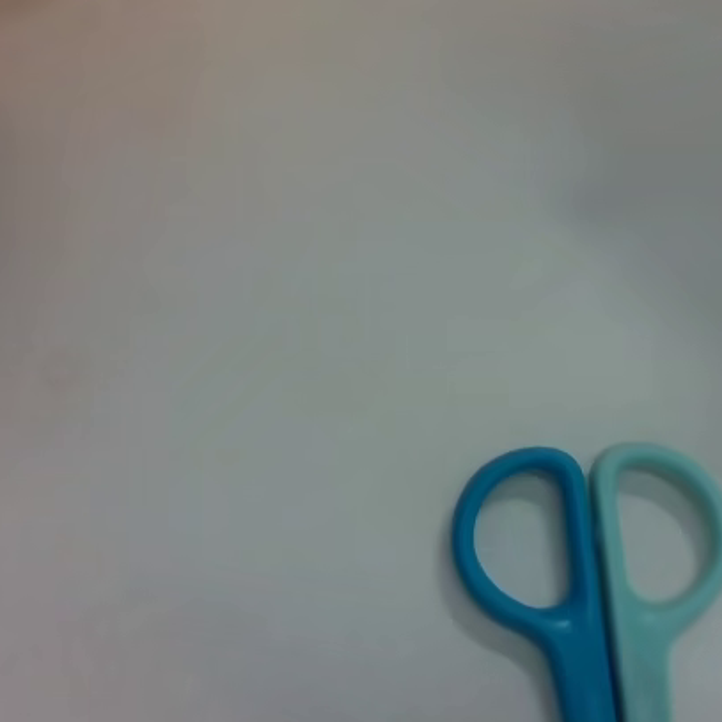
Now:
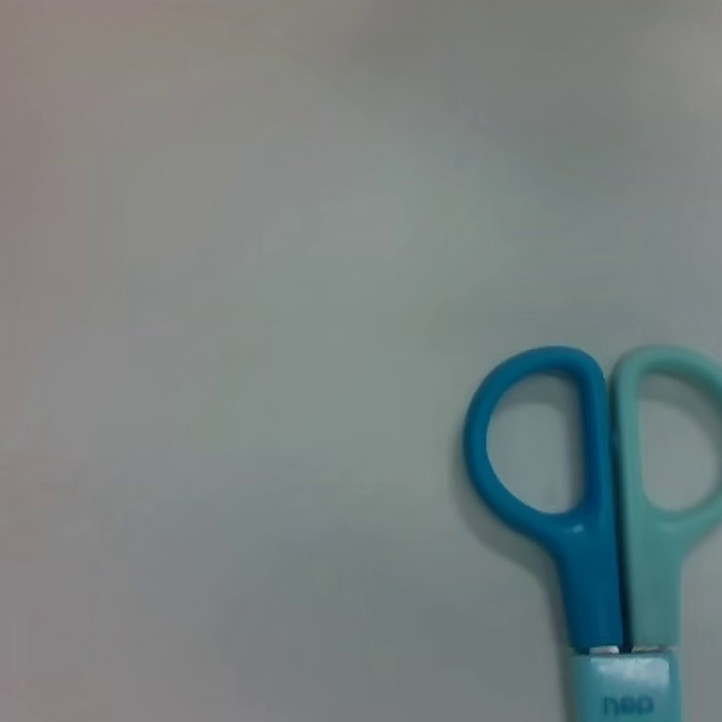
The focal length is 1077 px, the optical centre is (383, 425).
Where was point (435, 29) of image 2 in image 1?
[546, 228]
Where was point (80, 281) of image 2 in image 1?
[193, 436]
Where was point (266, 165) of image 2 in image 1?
[379, 341]
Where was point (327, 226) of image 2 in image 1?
[431, 403]
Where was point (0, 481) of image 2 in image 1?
[96, 625]
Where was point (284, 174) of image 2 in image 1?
[395, 351]
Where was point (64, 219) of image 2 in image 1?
[184, 376]
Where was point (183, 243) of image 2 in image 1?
[293, 408]
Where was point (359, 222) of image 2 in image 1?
[462, 402]
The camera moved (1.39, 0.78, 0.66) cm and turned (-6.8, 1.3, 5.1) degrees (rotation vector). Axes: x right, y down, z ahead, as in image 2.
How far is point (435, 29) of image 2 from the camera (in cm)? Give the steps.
Same point in image 1: (546, 228)
Lens distortion: small
Corrected for the turn = (546, 228) rotated by (6.8, -1.3, -5.1) degrees = (501, 80)
Disparity in x = 501 - 435 = 66 px
Pixels from centre = 501 - 383 = 118 px
Depth = (focal length · move right - pixels from centre · move ahead) / disparity = (1077 · 1.39 - 118 · 0.66) / 66 = (1497.03 - 77.88) / 66 = 1419.15 / 66 = 21.5 cm
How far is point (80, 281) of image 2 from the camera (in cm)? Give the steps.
Same point in image 1: (193, 436)
Lens distortion: small
Corrected for the turn = (193, 436) rotated by (6.8, -1.3, -5.1) degrees = (163, 326)
Disparity in x = 163 - 80 = 83 px
Pixels from centre = 163 - 383 = -220 px
Depth = (focal length · move right - pixels from centre · move ahead) / disparity = (1077 · 1.39 - (-220) · 0.66) / 83 = (1497.03 - (-145.2)) / 83 = 1642.23 / 83 = 19.8 cm
